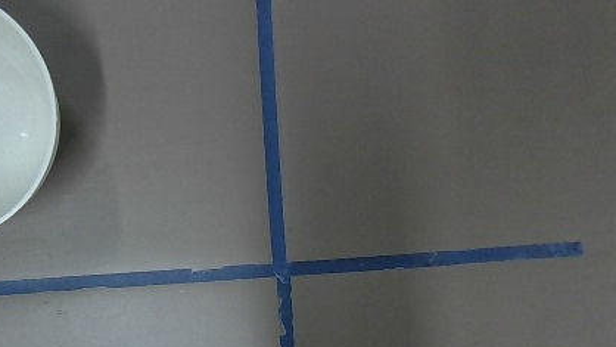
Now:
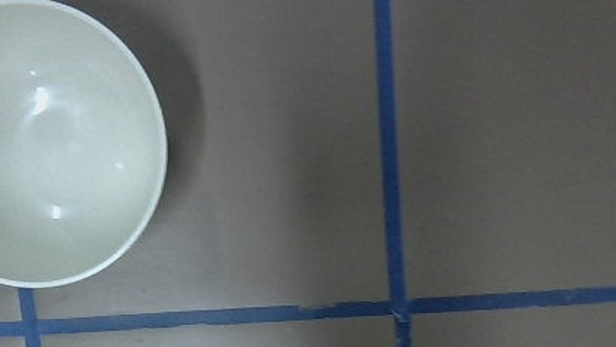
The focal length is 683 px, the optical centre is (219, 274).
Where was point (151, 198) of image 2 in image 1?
[44, 162]
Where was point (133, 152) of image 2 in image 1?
[38, 130]
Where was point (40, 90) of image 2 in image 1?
out of view
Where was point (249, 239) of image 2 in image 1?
[144, 209]
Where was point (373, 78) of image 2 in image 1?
[251, 65]
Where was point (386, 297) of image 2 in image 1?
[269, 260]
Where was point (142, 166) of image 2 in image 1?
[45, 141]
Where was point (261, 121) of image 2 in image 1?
[153, 103]
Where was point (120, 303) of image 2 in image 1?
[27, 268]
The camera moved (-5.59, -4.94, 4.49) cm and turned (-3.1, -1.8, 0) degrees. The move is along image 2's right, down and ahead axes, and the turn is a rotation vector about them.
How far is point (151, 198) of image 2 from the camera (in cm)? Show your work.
In image 1: (44, 162)
Lens distortion: small
With the camera's turn undone = (44, 162) rotated by (3.1, 1.8, 0) degrees = (65, 125)
Parallax in x = 65 - 151 = -86 px
Pixels from centre = 65 - 219 = -154 px
Depth = (focal length * move right - pixels from centre * move ahead) / parallax = (683 * (-5.59) - (-154) * 4.49) / (-86) = (-3817.97 - (-691.46)) / (-86) = -3126.51 / (-86) = 36.4 cm
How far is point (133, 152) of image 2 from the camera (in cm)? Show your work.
In image 1: (38, 130)
Lens distortion: small
With the camera's turn undone = (38, 130) rotated by (3.1, 1.8, 0) degrees = (59, 92)
Parallax in x = 59 - 133 = -74 px
Pixels from centre = 59 - 219 = -160 px
Depth = (focal length * move right - pixels from centre * move ahead) / parallax = (683 * (-5.59) - (-160) * 4.49) / (-74) = (-3817.97 - (-718.4)) / (-74) = -3099.57 / (-74) = 41.9 cm
